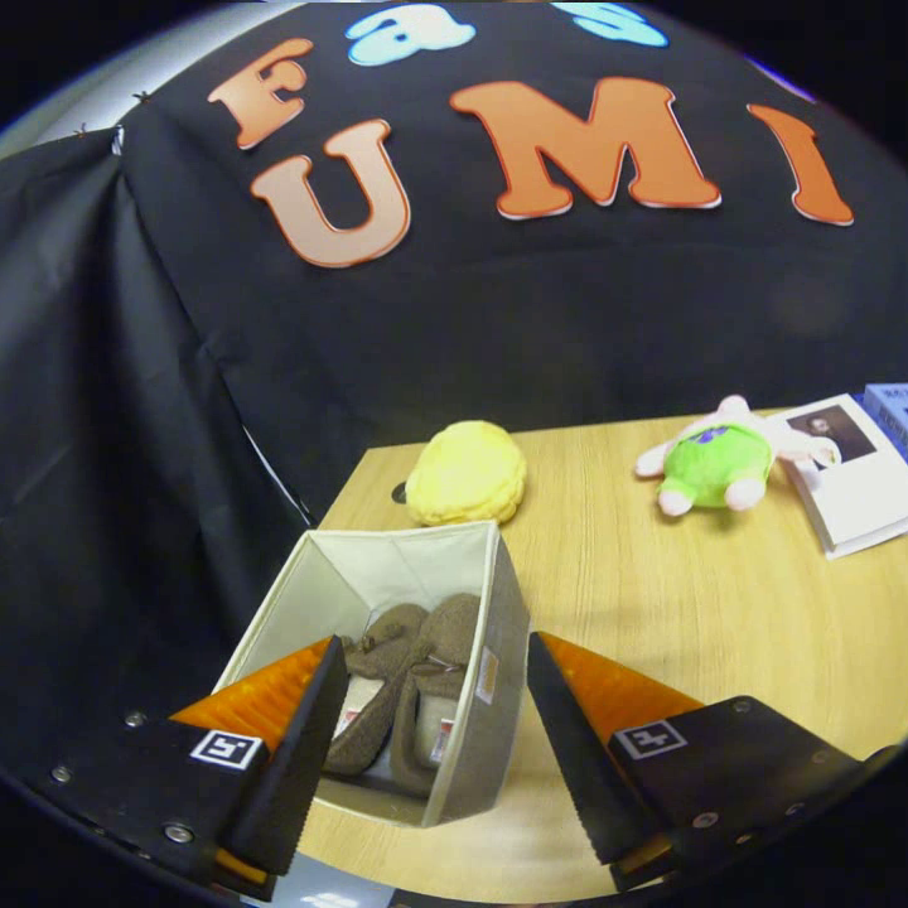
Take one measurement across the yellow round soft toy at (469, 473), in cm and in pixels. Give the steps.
Real size ≈ 14.4 cm
Endpoints: (411, 473), (525, 473)
Apparent size = 525 - 411 = 114 px
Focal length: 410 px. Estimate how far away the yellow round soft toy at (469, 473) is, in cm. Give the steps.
Depth = focal length × real size / apparent size = 410 × 14.4 / 114 = 51.8 cm
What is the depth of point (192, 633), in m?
0.699
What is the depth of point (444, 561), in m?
0.348
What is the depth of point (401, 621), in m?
0.405
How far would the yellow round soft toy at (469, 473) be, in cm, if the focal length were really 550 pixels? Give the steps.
Depth = focal length × real size / apparent size = 550 × 14.4 / 114 = 69.5 cm
